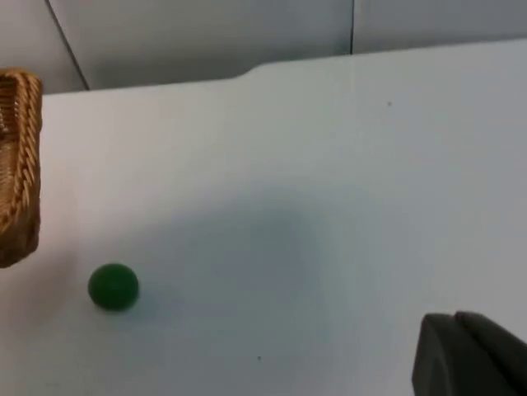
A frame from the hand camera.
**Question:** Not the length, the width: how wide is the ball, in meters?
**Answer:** 0.044 m.

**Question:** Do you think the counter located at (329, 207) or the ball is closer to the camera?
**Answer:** The ball.

